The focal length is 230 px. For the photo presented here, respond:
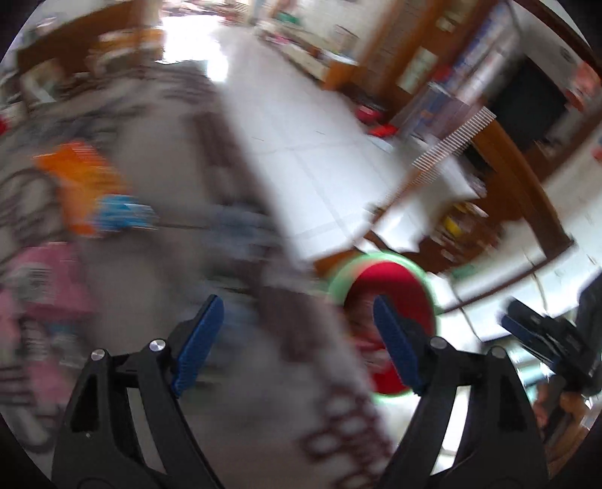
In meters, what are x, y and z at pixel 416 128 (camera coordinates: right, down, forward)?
(1.181, -1.087, 1.937)

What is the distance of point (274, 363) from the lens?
7.14 inches

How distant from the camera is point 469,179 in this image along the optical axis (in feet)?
7.59

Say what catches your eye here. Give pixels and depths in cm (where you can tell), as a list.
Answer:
- orange bag (83, 181)
- pink packet (49, 275)
- bucket (391, 278): 41.1 cm

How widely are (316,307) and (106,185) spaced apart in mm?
237

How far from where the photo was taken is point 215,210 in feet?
0.77

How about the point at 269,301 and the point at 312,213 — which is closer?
the point at 269,301

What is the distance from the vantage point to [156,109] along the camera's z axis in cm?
28.1

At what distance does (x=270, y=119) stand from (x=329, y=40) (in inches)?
67.22

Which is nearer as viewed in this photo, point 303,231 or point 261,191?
point 261,191

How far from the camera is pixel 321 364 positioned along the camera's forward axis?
7.54 inches

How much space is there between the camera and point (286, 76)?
202.4 cm

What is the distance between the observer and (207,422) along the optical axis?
0.450 feet

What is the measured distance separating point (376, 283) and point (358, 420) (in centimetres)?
29.2

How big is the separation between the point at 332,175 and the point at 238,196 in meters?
1.27

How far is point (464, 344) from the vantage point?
115.1 cm

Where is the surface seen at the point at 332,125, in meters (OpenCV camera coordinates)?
(0.269, -0.913, 1.749)

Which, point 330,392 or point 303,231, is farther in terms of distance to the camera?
point 303,231
